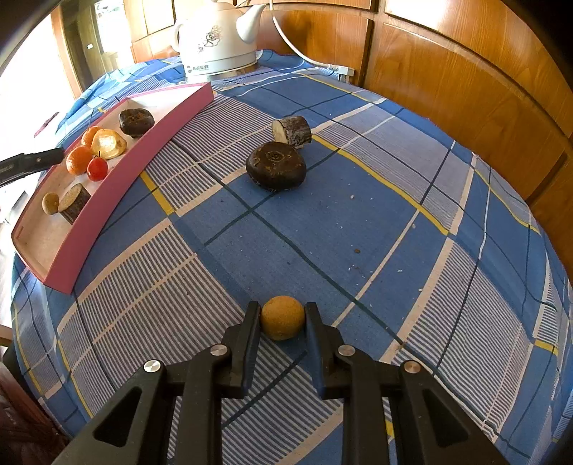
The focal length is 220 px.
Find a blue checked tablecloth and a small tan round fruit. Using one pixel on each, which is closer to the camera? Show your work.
Blue checked tablecloth: pixel (412, 250), depth: about 14.6 cm
Small tan round fruit: pixel (283, 318), depth: about 10.6 cm
Depths: 10.6 < 14.6
Answer: small tan round fruit
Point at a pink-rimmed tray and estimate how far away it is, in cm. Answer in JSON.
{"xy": [107, 215], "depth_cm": 14.5}
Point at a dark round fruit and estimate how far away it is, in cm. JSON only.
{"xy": [276, 165], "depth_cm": 15.2}
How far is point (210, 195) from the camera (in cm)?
16.3
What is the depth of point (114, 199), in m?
0.148
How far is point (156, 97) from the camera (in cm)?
24.5
